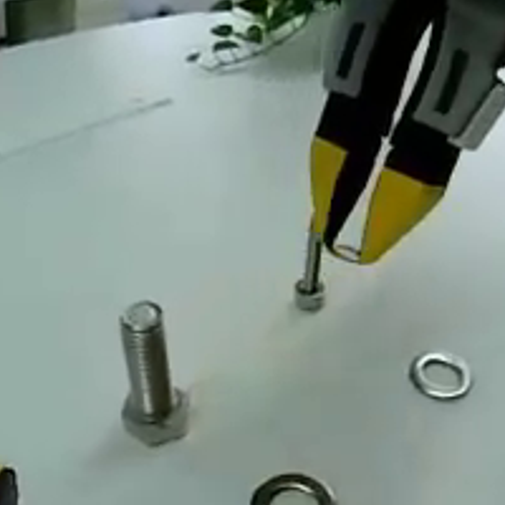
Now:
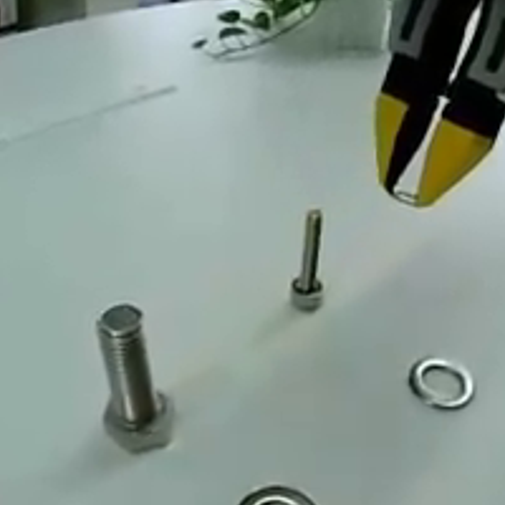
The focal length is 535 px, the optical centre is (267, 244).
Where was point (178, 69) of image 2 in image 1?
[172, 82]
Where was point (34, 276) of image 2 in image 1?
[42, 282]
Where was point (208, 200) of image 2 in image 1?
[209, 209]
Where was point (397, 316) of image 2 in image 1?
[396, 316]
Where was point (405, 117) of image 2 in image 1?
moved
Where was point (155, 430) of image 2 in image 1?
[171, 424]
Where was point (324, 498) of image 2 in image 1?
[336, 486]
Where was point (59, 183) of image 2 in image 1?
[62, 193]
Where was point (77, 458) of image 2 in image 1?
[96, 452]
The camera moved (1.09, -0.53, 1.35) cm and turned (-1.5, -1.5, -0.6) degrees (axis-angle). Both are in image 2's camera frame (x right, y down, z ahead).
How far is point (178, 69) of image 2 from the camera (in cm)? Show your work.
Same point in image 1: (172, 82)
Lens distortion: too large to triangulate
Estimated depth ≈ 74.1 cm
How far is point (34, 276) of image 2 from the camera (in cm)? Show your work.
Same point in image 1: (42, 282)
Lens distortion: too large to triangulate
Estimated depth ≈ 32.3 cm
